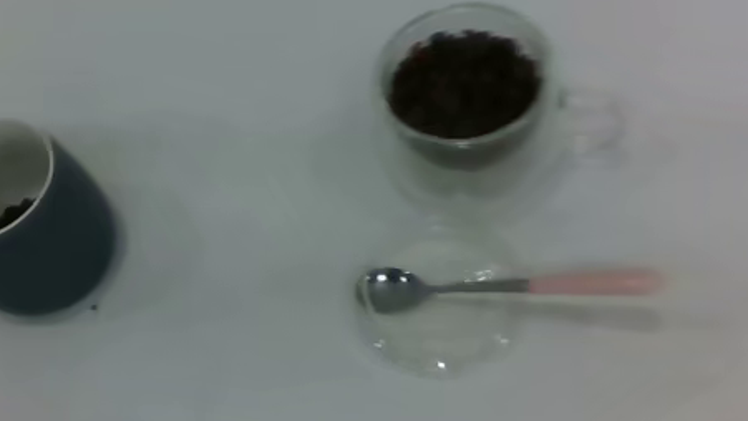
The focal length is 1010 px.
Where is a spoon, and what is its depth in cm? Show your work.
Position in the image: (393, 289)
Edges: (357, 290), (657, 290)
Size in the image = 657 − 357 = 300 px
True size ≈ 14.6 cm
Depth = focal length × true size / size in the image = 1010 × 14.6 / 300 = 49.2 cm
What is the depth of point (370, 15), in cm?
61.9
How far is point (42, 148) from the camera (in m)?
0.531
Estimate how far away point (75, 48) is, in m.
0.664
